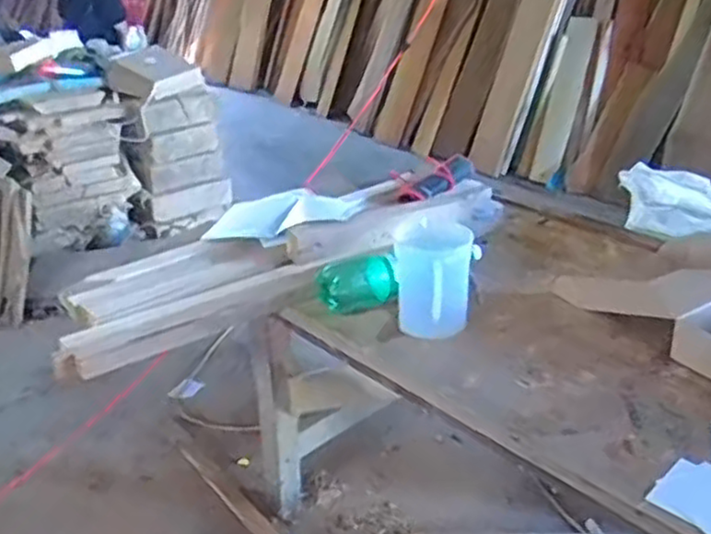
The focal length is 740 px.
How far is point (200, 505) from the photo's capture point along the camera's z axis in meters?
1.822

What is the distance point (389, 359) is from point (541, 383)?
24.0 centimetres

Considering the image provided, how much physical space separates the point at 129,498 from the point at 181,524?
165 millimetres

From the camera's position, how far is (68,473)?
1.906 m

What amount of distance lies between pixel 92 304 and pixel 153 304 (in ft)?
0.338

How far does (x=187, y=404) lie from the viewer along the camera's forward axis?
2.237m

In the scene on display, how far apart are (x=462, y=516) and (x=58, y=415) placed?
1215 millimetres

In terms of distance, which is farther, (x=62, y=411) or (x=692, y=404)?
(x=62, y=411)

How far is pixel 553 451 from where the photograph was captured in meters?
0.964

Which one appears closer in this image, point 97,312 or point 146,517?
point 97,312

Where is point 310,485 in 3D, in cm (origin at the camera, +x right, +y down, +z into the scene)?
(-10.9, 53.9, 184.5)

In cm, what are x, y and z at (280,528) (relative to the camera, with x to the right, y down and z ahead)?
(-17.0, 59.5, 170.7)

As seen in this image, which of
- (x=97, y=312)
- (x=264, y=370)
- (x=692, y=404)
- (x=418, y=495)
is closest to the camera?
(x=692, y=404)

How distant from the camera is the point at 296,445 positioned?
172.3 centimetres

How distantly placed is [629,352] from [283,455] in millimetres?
870

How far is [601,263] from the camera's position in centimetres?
149.2

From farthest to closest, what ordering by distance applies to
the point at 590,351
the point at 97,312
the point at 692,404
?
the point at 97,312, the point at 590,351, the point at 692,404

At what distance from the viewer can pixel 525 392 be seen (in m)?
1.086

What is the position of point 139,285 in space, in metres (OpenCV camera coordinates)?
(-0.395, 0.033, 1.372)

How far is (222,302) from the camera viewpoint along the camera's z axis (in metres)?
1.369

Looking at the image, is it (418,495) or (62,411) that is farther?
(62,411)

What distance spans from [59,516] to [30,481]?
6.12 inches

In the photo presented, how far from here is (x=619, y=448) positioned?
971 mm
